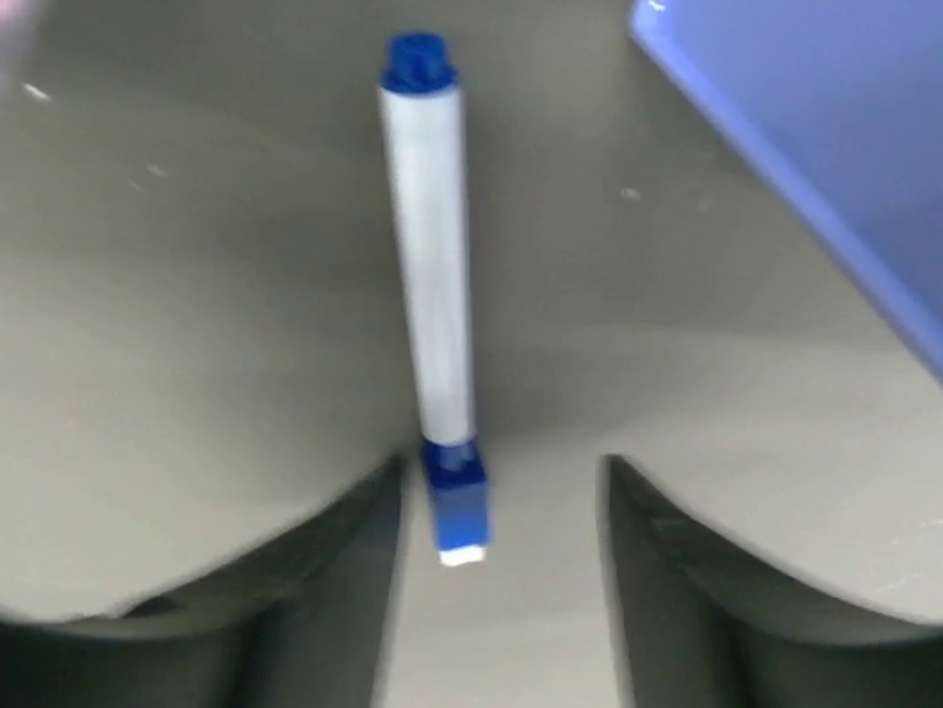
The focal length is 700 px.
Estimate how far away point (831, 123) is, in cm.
6.6
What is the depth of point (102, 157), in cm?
8.9
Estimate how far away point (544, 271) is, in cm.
12.2
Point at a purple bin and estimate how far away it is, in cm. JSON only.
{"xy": [910, 163], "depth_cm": 5.9}
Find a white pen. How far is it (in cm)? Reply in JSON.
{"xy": [428, 252], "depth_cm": 10.6}
